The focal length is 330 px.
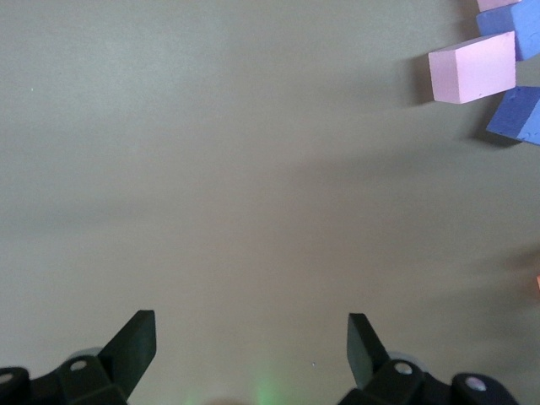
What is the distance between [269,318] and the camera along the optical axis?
555 mm

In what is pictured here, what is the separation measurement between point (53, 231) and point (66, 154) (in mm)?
124

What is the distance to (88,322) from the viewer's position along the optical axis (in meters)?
0.546

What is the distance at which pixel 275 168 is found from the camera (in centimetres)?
45.7

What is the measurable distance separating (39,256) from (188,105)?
331 millimetres

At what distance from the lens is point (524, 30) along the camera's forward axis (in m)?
0.352

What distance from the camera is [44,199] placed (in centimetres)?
46.2

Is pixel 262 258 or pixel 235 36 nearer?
pixel 235 36

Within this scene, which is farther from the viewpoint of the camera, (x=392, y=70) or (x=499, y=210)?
(x=499, y=210)

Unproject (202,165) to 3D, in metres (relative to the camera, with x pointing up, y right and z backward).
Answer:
(0.056, -0.096, -0.452)

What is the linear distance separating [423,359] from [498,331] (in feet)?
0.457

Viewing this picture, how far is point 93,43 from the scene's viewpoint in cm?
39.1

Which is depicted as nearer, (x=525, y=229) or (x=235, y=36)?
(x=235, y=36)

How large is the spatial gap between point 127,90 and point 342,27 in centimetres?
27.9

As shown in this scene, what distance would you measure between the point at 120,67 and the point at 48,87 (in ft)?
0.314

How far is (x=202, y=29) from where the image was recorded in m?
0.389

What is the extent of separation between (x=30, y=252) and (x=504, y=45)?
0.682 meters

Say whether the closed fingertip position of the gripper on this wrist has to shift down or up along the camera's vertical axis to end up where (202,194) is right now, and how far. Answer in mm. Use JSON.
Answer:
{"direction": "up", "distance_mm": 79}

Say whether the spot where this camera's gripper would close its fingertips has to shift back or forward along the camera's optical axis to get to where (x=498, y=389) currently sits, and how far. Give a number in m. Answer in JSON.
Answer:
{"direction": "back", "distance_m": 0.070}

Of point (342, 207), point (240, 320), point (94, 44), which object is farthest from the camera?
point (240, 320)

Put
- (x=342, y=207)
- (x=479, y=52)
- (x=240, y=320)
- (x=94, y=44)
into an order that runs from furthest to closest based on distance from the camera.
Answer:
(x=240, y=320) → (x=342, y=207) → (x=94, y=44) → (x=479, y=52)

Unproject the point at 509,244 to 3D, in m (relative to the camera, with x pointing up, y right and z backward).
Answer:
(-0.060, 0.376, -0.515)

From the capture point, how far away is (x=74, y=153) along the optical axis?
0.439m

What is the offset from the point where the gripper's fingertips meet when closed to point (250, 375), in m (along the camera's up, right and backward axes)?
(-0.252, -0.031, -0.439)

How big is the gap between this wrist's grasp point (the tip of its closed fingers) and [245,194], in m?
0.317

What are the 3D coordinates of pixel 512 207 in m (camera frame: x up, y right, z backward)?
(-0.002, 0.364, -0.492)

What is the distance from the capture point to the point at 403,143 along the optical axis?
0.450m
